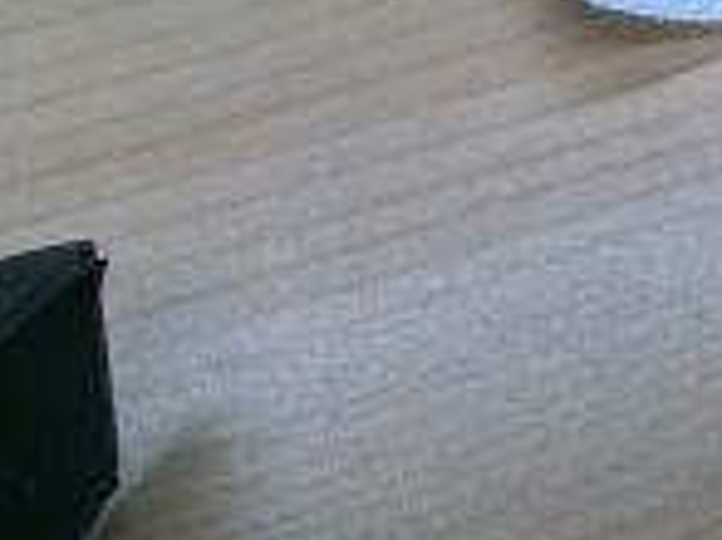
the depth at the spot at (125,527)? Tell me briefly. Depth: 105 millimeters.
what depth is the spot at (660,12) at
Tell me briefly. Looks like 119 millimeters.
How far off is the spot at (90,439) from whoever took this picture? Tell me briefly. 93 millimeters from the camera.
What distance separates the spot at (459,41) from the camera? Tell me briefly. Roughly 127 millimeters from the viewpoint.
Please tell me the depth of the spot at (557,71) as seen from the camera. Tell me briefly. Depth: 123 millimeters.
What's the z-distance of the spot at (567,203) from the camera? Tell me briefly. 115 millimeters from the camera.
What distance separates the spot at (135,478) from the camera? Tell me briefly. 107 millimeters or so.
